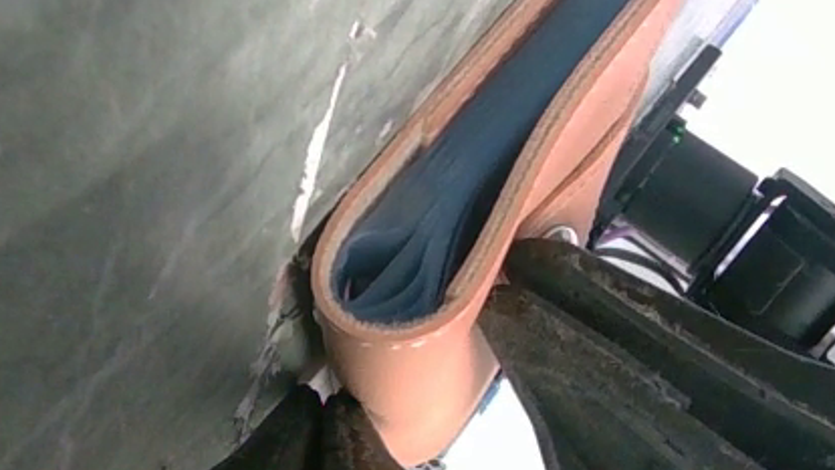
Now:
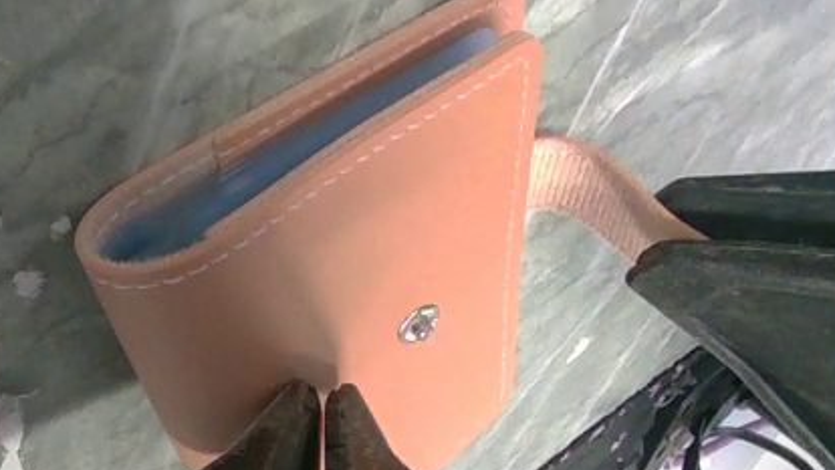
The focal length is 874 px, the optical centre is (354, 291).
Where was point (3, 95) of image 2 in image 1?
out of view
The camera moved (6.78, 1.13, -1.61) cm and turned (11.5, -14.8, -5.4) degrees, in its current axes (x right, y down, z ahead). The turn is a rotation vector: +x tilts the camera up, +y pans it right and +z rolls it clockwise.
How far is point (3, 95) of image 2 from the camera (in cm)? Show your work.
Match in image 1: out of view, so can't triangulate
Depth ≈ 9.6 cm
